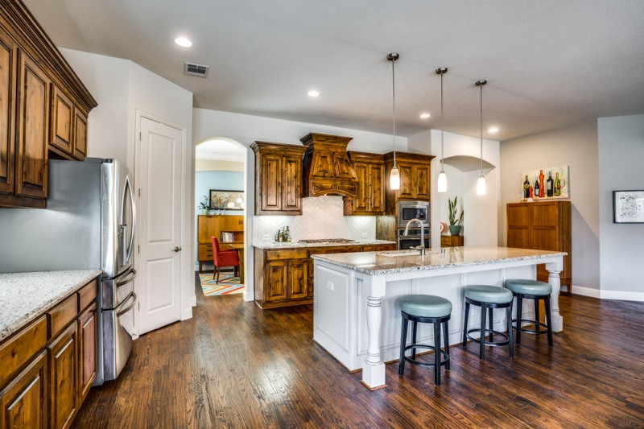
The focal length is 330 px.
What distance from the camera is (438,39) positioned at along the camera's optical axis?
3.04 metres

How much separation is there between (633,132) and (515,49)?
12.3 ft

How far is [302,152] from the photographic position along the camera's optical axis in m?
5.25

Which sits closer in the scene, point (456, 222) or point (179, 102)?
point (179, 102)

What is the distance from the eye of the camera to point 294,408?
7.43ft

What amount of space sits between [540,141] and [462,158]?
4.56 ft

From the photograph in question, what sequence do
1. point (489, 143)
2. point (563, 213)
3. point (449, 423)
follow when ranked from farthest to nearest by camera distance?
point (489, 143) → point (563, 213) → point (449, 423)

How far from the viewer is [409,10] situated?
261 cm

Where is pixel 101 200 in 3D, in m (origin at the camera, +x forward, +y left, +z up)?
(2.52, 1.69, 0.11)

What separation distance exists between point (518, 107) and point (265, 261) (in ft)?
14.3

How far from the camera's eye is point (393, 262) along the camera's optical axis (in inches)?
113

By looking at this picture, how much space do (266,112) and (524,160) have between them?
513cm

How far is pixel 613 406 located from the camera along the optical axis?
90.6 inches

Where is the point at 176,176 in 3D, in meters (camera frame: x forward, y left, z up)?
(4.06, 1.80, 0.47)

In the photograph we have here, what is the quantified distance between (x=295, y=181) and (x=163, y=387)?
339cm

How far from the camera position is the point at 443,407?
89.7 inches

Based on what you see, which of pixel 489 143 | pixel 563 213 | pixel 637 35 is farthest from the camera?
pixel 489 143

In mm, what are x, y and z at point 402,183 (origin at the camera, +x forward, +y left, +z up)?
(5926, -1460, 567)

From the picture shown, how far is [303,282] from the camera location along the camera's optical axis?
16.2 ft

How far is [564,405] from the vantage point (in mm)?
2303

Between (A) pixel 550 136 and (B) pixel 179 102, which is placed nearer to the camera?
(B) pixel 179 102

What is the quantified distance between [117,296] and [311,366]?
1.70 metres

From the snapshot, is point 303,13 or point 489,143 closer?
point 303,13
